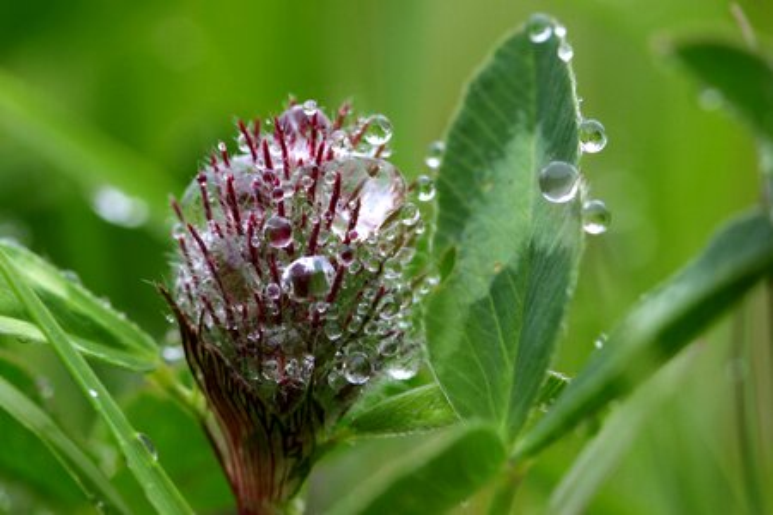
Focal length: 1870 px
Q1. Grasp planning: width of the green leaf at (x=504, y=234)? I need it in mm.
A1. The estimated width of the green leaf at (x=504, y=234) is 8 mm.

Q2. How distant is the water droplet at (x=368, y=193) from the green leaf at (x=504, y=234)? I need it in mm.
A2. Measured point to point, the green leaf at (x=504, y=234) and the water droplet at (x=368, y=193) are 8 mm apart.

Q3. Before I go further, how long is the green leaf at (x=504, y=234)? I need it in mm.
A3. The estimate for the length of the green leaf at (x=504, y=234) is 21 mm.

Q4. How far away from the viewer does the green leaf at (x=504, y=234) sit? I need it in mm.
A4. The distance from the camera to the green leaf at (x=504, y=234) is 103 mm.

